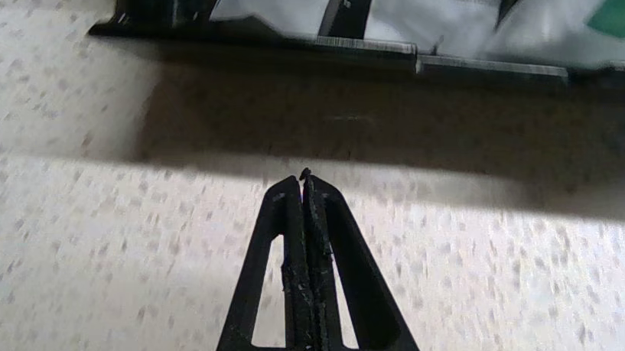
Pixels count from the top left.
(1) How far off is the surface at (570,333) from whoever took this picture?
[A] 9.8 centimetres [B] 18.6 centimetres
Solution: [B] 18.6 centimetres
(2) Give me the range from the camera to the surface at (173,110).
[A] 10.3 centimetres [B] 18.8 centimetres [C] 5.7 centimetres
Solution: [B] 18.8 centimetres
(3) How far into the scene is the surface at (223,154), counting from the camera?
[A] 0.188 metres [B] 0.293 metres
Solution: [A] 0.188 metres
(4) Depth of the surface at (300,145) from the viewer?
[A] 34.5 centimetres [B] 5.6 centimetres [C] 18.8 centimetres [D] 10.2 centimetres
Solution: [C] 18.8 centimetres
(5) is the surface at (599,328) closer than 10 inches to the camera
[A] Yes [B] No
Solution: [A] Yes
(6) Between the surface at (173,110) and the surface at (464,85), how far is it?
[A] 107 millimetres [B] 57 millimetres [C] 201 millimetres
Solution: [A] 107 millimetres
